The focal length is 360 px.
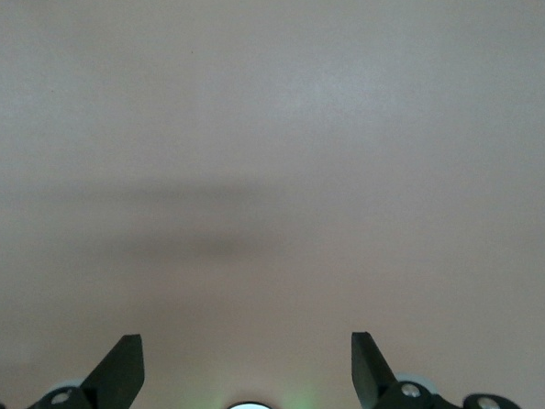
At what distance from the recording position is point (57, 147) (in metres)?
0.619

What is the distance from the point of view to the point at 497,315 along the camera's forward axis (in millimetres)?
680

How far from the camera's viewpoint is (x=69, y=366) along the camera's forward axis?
0.707 metres

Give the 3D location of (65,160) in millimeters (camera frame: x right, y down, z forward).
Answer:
(-366, -77, 624)

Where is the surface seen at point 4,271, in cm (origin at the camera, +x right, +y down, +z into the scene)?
(-51.1, 12.9, 66.6)

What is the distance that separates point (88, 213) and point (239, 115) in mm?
328

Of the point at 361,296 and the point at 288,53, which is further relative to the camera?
the point at 361,296

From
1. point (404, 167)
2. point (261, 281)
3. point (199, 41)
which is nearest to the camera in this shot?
point (199, 41)

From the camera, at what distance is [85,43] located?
58.3 cm

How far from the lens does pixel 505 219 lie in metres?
0.640

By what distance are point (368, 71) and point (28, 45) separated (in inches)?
22.21

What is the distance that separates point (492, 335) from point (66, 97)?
35.51 inches

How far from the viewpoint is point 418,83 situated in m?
0.592

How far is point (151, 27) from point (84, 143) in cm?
22.7

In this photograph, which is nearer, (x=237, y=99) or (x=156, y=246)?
(x=237, y=99)

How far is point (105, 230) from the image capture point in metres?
0.650

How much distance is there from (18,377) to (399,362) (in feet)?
2.536

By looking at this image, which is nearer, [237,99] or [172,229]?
[237,99]

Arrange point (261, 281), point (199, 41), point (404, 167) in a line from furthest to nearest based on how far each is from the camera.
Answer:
point (261, 281) → point (404, 167) → point (199, 41)

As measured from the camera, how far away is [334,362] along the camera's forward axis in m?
0.705

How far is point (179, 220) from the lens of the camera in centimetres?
64.6

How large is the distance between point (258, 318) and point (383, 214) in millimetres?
310

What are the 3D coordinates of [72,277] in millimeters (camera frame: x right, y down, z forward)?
(-380, 139, 669)
